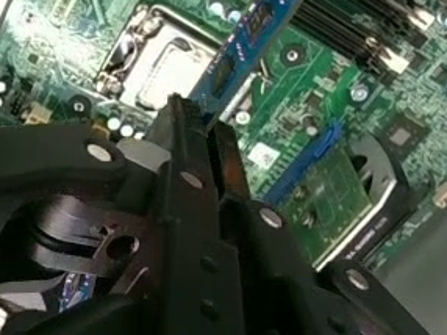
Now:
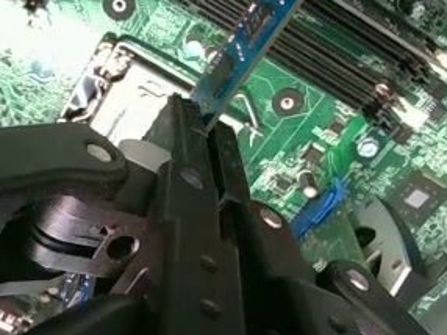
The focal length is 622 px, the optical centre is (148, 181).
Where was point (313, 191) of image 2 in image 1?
[314, 130]
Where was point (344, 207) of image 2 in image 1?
[341, 143]
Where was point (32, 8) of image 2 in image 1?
out of view
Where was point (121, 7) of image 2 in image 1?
out of view
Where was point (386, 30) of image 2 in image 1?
out of view
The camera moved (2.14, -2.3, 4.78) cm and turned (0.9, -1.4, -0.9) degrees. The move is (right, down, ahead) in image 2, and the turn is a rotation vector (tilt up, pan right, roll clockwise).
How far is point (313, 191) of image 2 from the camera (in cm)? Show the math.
Same point in image 1: (314, 130)
Lens distortion: small
Without the rotation = (314, 130) rotated by (-0.9, 1.4, 0.9) degrees = (331, 142)
Parallax in y = 142 - 191 = -49 px
Pixels from centre = 142 - 181 = -39 px
Depth = (focal length * move down - pixels from centre * move ahead) / parallax = (622 * (-2.3) - (-39) * 4.78) / (-49) = (-1430.6 - (-186.42)) / (-49) = -1244.18 / (-49) = 25.4 cm
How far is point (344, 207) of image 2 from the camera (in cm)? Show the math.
Same point in image 1: (341, 143)
Lens distortion: small
Without the rotation = (341, 143) rotated by (-0.9, 1.4, 0.9) degrees = (358, 156)
Parallax in y = 156 - 207 = -51 px
Pixels from centre = 156 - 181 = -25 px
Depth = (focal length * move down - pixels from centre * move ahead) / parallax = (622 * (-2.3) - (-25) * 4.78) / (-51) = (-1430.6 - (-119.5)) / (-51) = -1311.1 / (-51) = 25.7 cm
